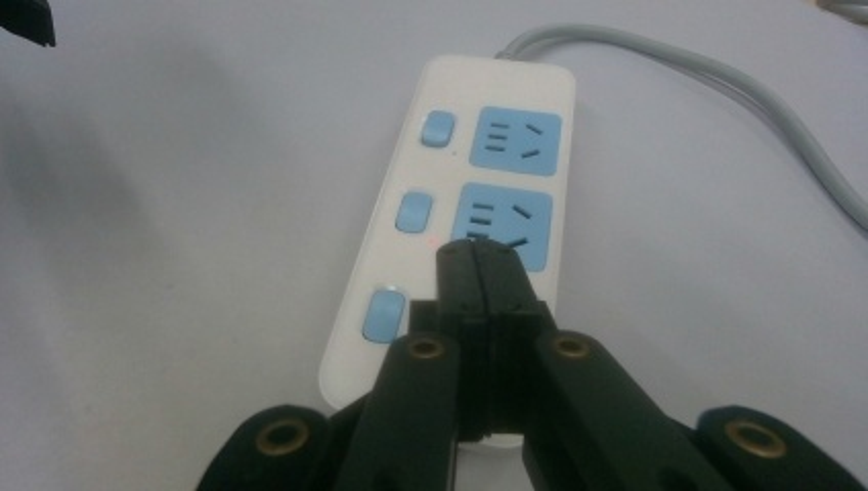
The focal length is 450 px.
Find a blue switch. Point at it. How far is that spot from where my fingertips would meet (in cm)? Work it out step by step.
Where the fingertips would meet: at (468, 279), depth: about 11.2 cm
Blue switch: at (379, 314), depth: about 14.7 cm
Forward = object depth - fingertip depth = 14.7 - 11.2 = 3.5 cm
Right of the fingertips: about -2.6 cm
Down from the fingertips: about 1.4 cm
Total distance = sqrt(forward^2 + right^2 + down^2) = sqrt(3.5^2 + (-2.6)^2 + 1.4^2) = 4.6 cm
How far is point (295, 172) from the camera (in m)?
0.22
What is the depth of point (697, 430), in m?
0.06
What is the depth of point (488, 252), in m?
0.11
